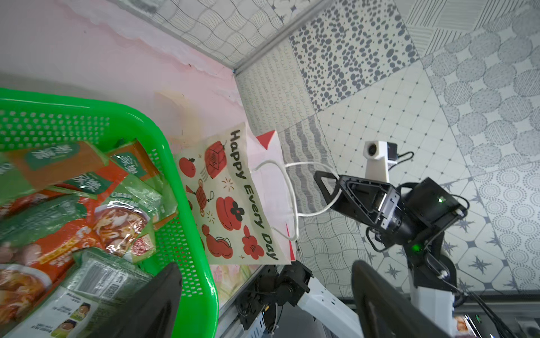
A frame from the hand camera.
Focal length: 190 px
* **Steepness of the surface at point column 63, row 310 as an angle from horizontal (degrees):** 32 deg
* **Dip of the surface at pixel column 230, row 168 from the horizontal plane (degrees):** 77 deg
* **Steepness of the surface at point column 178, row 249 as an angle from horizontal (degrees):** 79 deg
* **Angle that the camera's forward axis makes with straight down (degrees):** 62 deg
